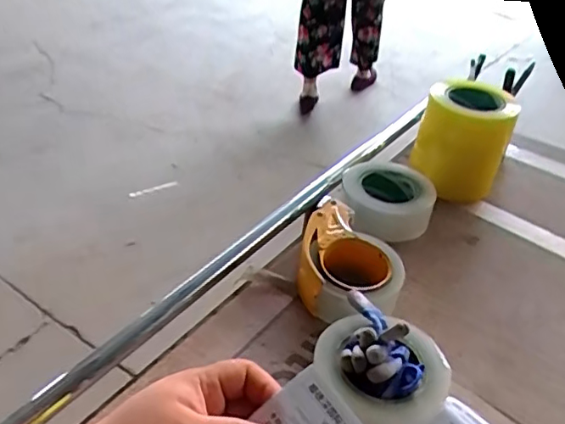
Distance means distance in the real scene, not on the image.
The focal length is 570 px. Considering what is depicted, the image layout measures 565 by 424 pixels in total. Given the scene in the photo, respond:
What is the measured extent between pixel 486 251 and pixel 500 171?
24.2 cm

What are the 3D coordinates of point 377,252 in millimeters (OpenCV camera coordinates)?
(109, 46, 655)

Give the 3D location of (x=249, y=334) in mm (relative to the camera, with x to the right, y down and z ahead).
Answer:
(-35, 131, 611)

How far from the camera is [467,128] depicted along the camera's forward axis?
0.79 m

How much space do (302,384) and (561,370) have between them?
390mm

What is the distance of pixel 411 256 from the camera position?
0.71m

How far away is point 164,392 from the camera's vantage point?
33.5cm

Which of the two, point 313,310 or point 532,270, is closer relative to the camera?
point 313,310

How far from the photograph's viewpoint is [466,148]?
812 millimetres

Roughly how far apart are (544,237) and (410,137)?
0.28 meters

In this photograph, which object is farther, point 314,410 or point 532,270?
point 532,270

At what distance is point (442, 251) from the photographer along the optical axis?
73.3 centimetres

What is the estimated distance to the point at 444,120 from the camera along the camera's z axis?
801 millimetres

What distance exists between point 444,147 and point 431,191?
3.34 inches

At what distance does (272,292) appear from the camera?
2.181ft

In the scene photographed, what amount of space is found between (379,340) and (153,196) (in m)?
1.88

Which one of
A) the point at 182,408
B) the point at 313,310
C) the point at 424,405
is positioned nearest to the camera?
the point at 182,408

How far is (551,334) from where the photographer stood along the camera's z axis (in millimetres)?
645

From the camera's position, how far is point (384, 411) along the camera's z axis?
0.52 metres

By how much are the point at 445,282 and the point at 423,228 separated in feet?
0.36

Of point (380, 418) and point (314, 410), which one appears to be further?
point (380, 418)

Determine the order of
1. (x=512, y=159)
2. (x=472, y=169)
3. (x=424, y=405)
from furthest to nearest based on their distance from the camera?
1. (x=512, y=159)
2. (x=472, y=169)
3. (x=424, y=405)

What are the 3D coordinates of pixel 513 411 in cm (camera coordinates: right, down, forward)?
(22.6, 19.5, 55.9)
